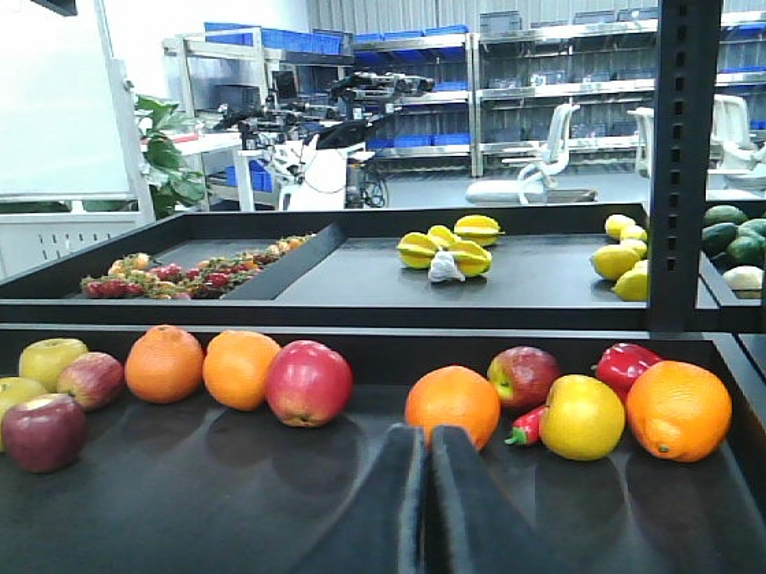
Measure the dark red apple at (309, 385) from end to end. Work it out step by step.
Real span: about 9.3 cm
Endpoints: (309, 340), (309, 425)
Span in pixels = 425 - 340 = 85 px
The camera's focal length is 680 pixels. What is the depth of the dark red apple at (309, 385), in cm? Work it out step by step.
Distance from the camera = focal length * real span / span in pixels = 680 * 9.3 / 85 = 74.4 cm
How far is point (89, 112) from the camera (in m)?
1.564
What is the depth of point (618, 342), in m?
0.784
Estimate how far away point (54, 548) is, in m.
0.579
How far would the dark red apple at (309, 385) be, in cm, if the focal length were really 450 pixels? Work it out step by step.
Distance from the camera = focal length * real span / span in pixels = 450 * 9.3 / 85 = 49.2 cm
